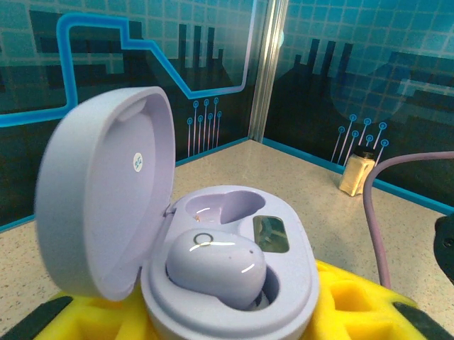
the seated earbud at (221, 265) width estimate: 0.013m
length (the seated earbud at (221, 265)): 0.020m
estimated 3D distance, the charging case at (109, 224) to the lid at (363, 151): 0.595m
